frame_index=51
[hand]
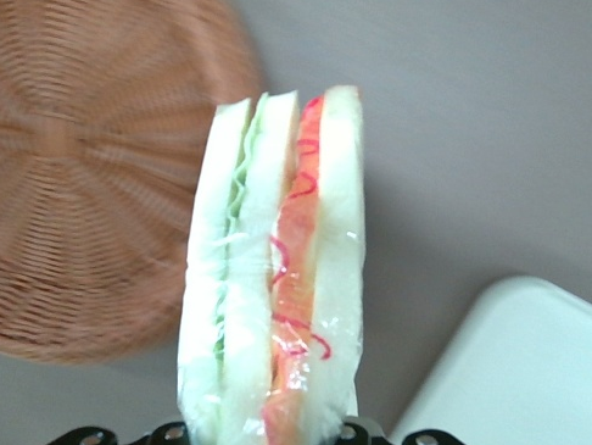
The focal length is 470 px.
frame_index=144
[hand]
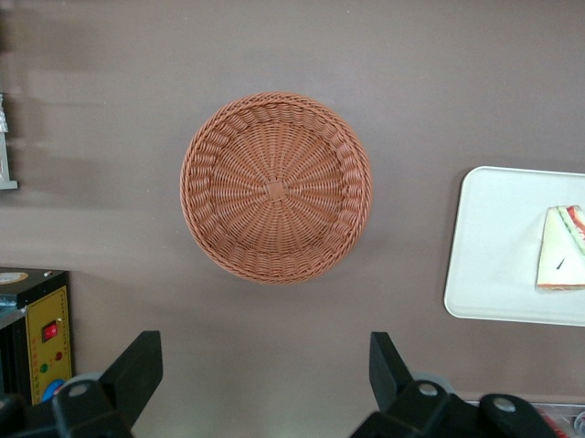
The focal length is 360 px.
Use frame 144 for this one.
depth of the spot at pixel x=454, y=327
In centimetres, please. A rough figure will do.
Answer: Approximately 64 cm.
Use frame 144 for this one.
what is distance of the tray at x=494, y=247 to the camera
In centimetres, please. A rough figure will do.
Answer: Somewhere near 61 cm.
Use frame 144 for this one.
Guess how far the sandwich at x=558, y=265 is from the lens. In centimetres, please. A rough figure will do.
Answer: Around 57 cm.
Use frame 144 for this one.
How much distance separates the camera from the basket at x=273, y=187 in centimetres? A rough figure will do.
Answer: Close to 58 cm.
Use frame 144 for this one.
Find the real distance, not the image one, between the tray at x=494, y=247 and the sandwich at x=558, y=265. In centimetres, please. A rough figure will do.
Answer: Around 10 cm, point to point.
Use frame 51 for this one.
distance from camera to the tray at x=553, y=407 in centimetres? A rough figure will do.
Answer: It's roughly 32 cm from the lens.
